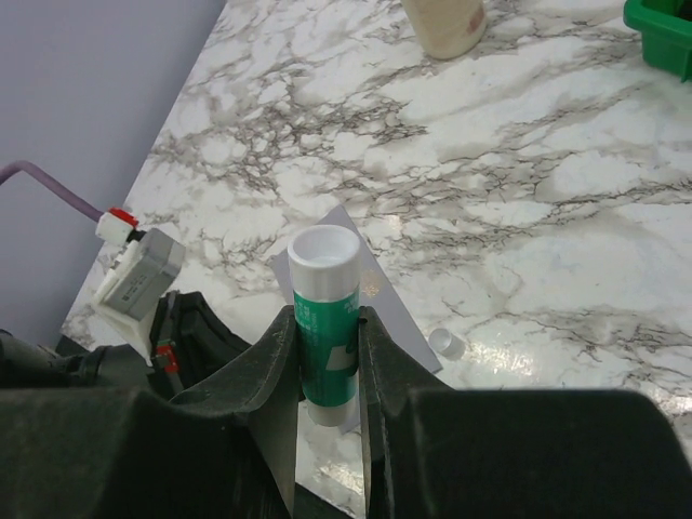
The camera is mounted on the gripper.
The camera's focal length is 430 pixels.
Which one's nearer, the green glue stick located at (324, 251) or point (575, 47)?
green glue stick located at (324, 251)
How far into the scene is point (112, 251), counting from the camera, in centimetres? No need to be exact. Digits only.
71
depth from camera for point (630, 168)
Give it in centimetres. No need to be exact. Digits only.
34
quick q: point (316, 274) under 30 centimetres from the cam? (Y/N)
Y
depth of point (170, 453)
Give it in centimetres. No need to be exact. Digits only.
5
